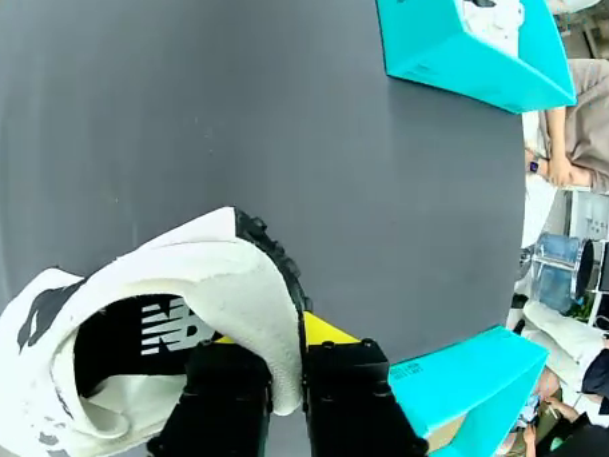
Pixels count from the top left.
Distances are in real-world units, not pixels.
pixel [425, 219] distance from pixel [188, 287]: 12.9 inches
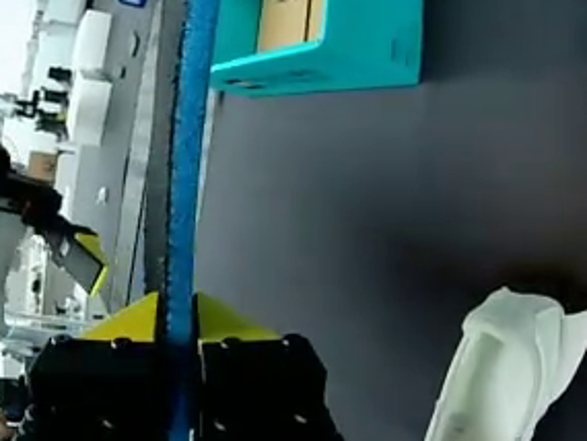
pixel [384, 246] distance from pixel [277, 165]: 9.5 inches
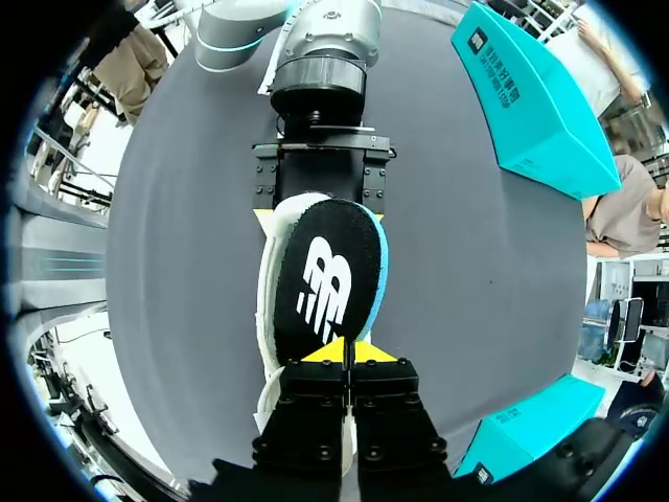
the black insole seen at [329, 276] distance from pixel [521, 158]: 11.9 inches
